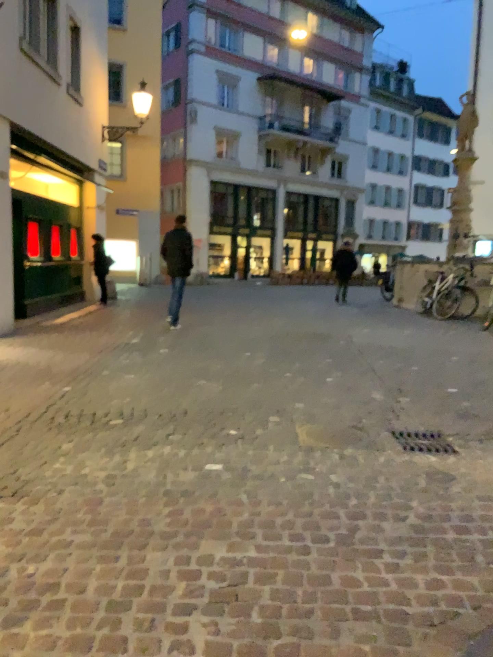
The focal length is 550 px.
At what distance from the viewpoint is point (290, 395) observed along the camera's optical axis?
4.90 m

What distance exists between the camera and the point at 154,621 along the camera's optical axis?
1912 mm

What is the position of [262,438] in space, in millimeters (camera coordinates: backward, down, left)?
(-3793, 816, -114)

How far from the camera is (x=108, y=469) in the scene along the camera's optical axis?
322cm

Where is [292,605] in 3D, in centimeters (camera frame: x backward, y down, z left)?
(-199, 104, -17)

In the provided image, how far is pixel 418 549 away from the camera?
7.78ft

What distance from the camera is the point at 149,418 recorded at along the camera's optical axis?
4.21 meters

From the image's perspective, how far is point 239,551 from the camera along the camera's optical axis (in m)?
2.34

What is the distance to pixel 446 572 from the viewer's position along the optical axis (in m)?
2.20

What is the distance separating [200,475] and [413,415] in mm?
2016

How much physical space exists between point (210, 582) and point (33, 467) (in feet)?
5.32

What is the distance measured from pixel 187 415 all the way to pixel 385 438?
1509mm

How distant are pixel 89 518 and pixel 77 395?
91.5 inches

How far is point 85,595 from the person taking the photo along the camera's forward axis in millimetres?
2057

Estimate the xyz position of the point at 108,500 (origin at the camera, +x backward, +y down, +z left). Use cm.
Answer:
(-282, 92, 71)

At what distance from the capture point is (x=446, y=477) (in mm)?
3154

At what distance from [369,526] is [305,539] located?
0.34 metres
